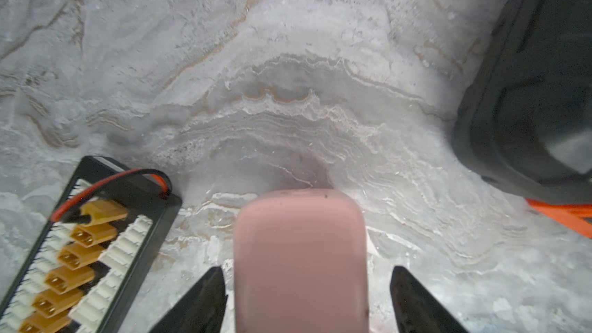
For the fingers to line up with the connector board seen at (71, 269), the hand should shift 14.6 centimetres left.
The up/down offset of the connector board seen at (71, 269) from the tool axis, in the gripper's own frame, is 3.8 centimetres down.
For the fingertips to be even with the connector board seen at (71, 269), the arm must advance 3.4 centimetres.
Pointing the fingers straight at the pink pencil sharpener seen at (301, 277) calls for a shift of 0.3 centimetres left and 1.0 centimetres up.
